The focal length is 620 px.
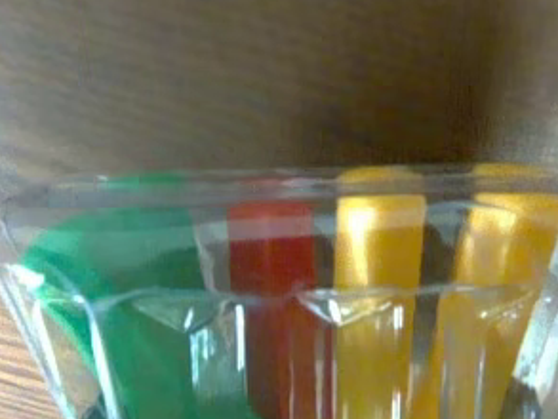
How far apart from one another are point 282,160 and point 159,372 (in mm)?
47

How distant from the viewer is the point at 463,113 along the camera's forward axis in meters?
0.101

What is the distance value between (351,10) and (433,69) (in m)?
0.016

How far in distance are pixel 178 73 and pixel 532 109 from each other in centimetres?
6.0

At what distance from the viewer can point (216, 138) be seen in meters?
0.108

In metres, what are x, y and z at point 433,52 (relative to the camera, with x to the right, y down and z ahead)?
(0.025, -0.026, 0.098)

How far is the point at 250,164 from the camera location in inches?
4.30

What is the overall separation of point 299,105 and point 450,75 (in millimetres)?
25

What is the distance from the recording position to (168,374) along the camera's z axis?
7.3cm

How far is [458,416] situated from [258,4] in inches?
2.69

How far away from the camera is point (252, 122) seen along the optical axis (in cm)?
10.7

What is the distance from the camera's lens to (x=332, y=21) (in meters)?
0.099

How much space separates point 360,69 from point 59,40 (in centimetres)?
5.1

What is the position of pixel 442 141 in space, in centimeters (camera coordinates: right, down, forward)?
(2.8, -1.2, 10.3)

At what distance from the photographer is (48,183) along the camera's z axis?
0.115 metres

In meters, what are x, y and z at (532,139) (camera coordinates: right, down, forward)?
(0.043, -0.012, 0.101)

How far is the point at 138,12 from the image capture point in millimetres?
103

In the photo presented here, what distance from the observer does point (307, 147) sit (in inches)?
4.20
